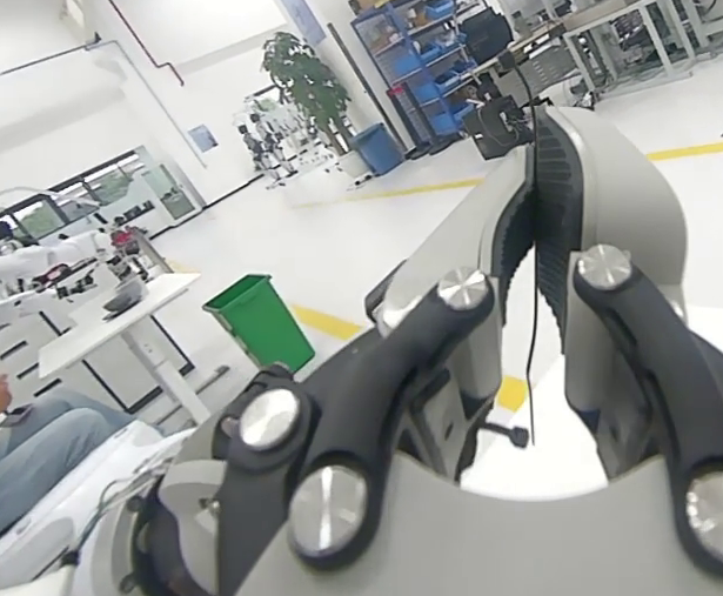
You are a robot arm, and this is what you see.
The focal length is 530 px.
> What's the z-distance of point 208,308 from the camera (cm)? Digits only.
281.7
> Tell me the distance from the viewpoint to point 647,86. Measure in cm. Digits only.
317.0
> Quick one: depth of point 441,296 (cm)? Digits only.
8.6
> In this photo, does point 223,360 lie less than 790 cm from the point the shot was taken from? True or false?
true
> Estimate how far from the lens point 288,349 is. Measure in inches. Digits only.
109.3
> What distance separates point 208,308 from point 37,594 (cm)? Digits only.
263.1
